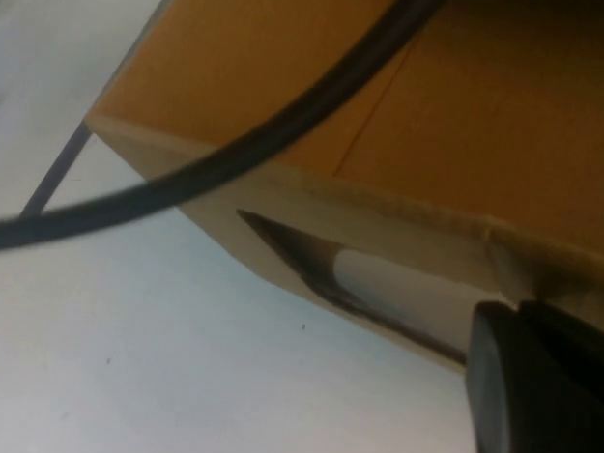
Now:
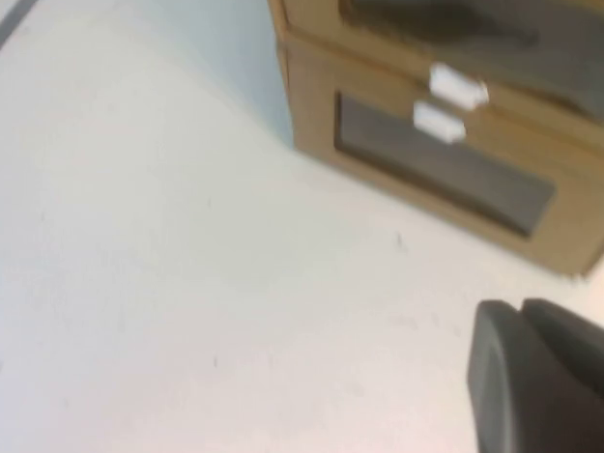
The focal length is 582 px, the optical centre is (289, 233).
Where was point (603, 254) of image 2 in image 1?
out of view
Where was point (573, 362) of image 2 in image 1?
on the gripper
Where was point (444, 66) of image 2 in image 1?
out of view
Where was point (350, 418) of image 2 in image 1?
out of view
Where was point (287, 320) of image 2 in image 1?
out of view
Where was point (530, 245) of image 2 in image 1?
out of view
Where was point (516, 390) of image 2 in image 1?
on the gripper
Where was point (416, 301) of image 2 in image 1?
out of view
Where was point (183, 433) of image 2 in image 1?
out of view
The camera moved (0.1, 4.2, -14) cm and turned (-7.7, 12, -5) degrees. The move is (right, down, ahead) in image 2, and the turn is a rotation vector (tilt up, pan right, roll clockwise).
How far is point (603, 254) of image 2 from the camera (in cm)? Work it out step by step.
In image 1: out of view, so can't triangulate
Estimated depth: about 42.1 cm
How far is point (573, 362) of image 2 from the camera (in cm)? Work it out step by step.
In image 1: it moves with the camera, so can't triangulate
Estimated depth: about 8.3 cm
